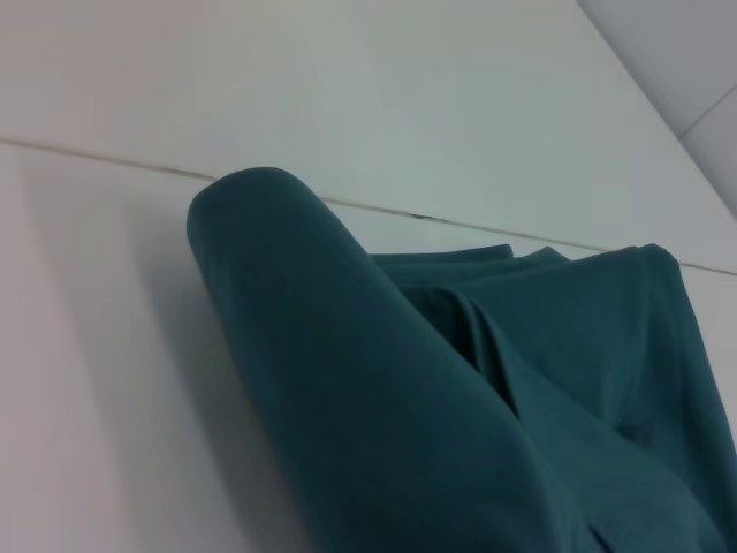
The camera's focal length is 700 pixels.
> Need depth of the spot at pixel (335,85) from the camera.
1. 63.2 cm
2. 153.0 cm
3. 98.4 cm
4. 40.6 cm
4
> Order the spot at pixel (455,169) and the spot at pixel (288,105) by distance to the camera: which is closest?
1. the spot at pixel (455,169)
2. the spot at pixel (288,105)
2
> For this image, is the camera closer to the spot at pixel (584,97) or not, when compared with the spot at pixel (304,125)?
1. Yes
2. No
2
